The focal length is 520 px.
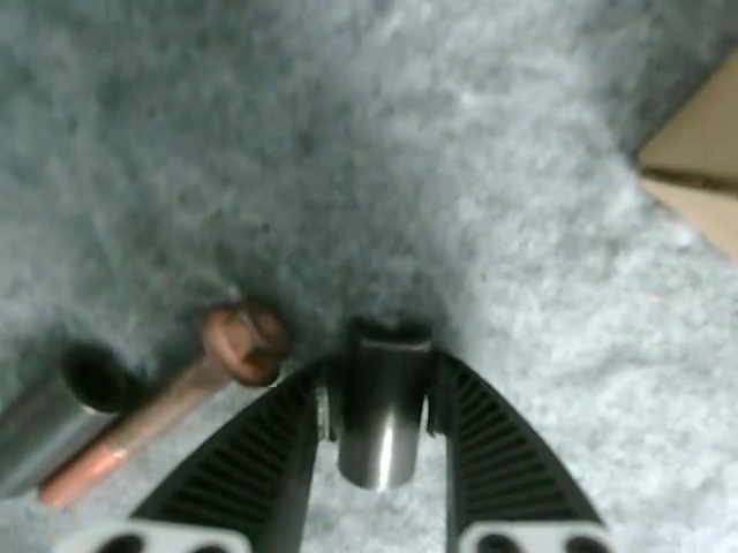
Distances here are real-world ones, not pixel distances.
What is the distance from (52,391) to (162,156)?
0.06 meters

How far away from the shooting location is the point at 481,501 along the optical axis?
0.09 meters

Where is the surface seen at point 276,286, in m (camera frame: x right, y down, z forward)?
(-0.023, 0.002, 0.113)

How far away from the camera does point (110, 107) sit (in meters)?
0.10

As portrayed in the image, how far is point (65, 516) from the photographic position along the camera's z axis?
0.470ft

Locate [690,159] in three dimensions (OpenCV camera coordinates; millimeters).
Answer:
(51, -20, 87)

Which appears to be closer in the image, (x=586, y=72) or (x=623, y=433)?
(x=586, y=72)

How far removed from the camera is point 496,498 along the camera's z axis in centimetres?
8.5

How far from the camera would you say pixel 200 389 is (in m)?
0.12

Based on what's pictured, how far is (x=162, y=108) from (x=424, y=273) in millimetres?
61

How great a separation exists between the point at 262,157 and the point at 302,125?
10 millimetres

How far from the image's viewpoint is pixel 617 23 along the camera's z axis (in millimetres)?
93

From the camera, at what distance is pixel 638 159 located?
10.0cm

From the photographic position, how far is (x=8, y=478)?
12.2 cm

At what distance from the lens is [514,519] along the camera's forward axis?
81mm

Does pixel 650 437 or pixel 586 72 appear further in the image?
pixel 650 437

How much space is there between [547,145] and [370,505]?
10.2 cm

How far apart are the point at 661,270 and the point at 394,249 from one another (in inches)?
2.16

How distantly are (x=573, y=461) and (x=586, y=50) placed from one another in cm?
9.0

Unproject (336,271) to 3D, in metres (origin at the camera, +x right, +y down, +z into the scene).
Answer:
(-0.010, -0.001, 0.111)

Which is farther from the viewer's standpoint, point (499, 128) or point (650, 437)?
point (650, 437)
